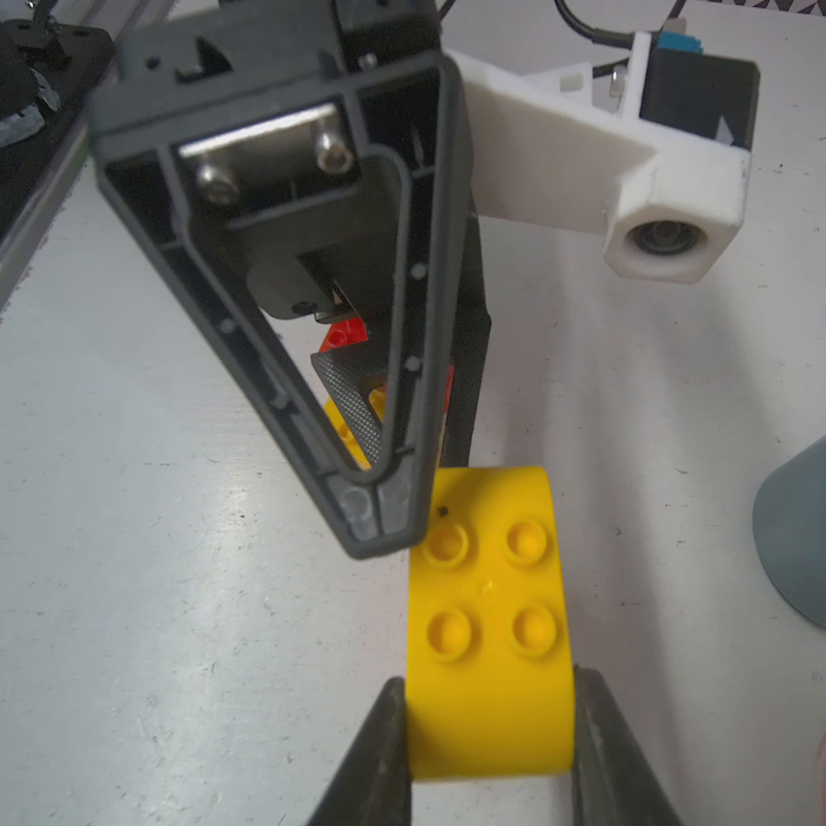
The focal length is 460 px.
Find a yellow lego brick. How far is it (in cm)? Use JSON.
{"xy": [491, 678], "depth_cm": 8.4}
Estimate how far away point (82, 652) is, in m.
0.172
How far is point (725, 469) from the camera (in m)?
0.232
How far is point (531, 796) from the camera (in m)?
0.165
